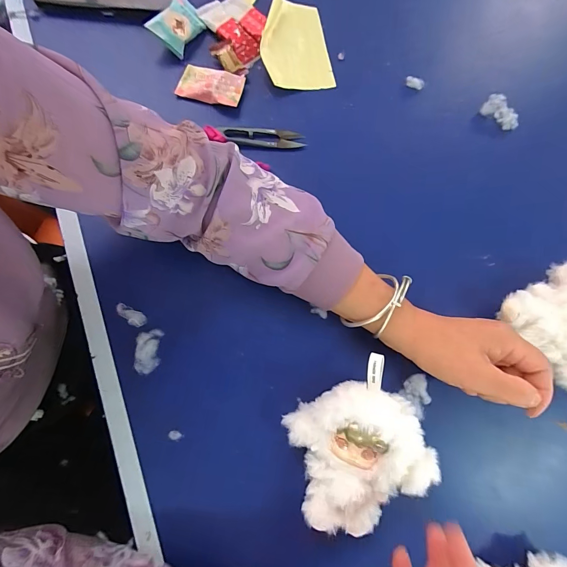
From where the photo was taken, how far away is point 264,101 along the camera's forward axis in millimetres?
393

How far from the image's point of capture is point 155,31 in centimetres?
37.2

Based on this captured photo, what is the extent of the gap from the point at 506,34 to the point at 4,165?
23.79 inches

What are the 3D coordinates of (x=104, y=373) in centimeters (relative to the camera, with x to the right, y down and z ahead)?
(-17.5, 8.8, 32.1)

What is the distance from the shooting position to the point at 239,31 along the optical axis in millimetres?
396

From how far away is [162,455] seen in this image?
309 mm

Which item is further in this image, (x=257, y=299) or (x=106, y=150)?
(x=257, y=299)

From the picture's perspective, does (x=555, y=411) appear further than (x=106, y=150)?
Yes

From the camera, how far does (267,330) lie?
0.34 metres

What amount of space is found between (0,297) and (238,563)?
0.986 ft

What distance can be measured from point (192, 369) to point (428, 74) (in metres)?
0.46

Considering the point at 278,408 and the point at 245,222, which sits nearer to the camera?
the point at 245,222

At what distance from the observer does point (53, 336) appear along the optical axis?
1.407ft

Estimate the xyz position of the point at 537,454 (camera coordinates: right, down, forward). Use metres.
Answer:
(0.266, 0.179, 0.342)

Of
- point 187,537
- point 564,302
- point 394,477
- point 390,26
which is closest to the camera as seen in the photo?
point 394,477

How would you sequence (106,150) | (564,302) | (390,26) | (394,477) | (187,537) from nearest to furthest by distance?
(106,150) → (394,477) → (187,537) → (564,302) → (390,26)

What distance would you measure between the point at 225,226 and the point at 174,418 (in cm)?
19.4

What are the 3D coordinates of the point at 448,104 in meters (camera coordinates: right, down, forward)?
(0.210, -0.228, 0.416)

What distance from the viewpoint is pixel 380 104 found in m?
0.41

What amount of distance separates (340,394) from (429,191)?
0.33m

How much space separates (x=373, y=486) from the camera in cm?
27.6

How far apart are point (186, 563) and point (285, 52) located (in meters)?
0.54

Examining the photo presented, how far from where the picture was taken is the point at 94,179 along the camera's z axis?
0.22 m
